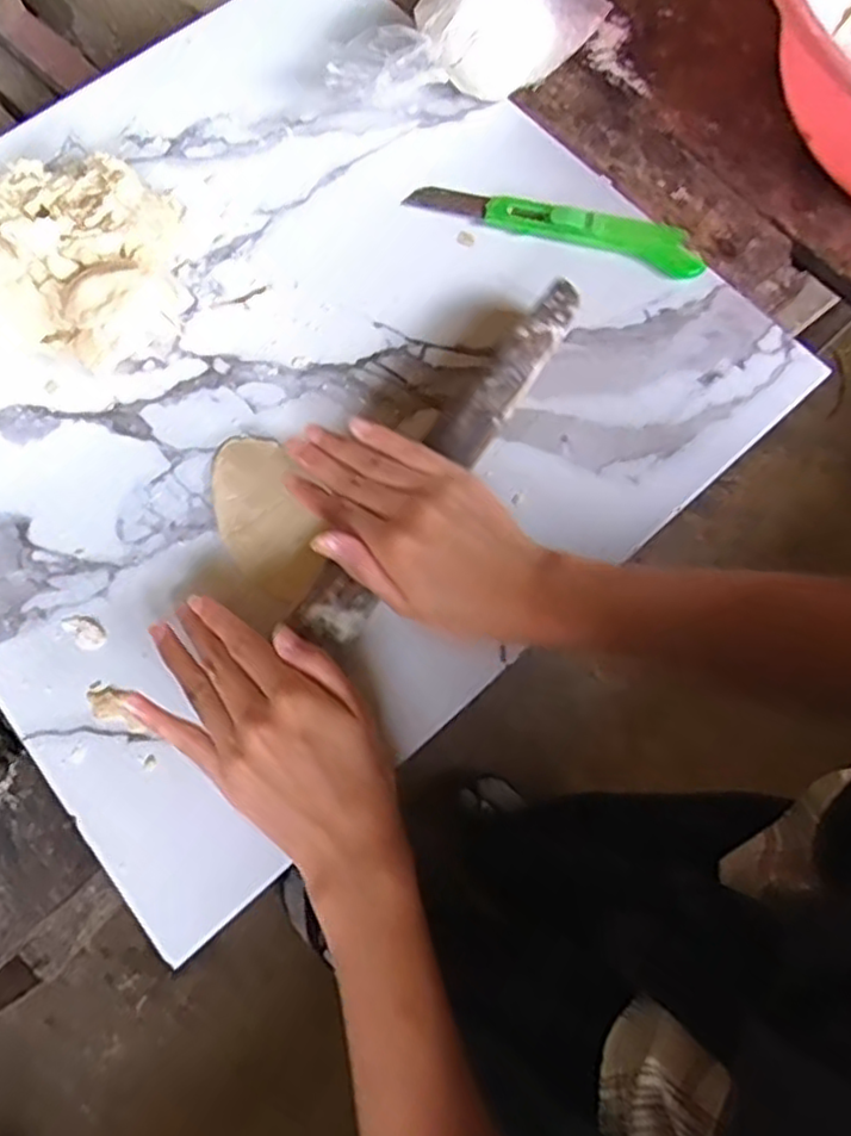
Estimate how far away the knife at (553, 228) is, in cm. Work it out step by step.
Edge pixels: (419, 189), (706, 270)
Actual size parallel to the image plane ≈ 19.6 cm
Apparent size = √((706 - 419)² + (270 - 189)²) = 298 px
Focal length ≈ 770 px
Distance = focal length × actual size / apparent size = 770 × 19.6 / 298 = 50.6 cm
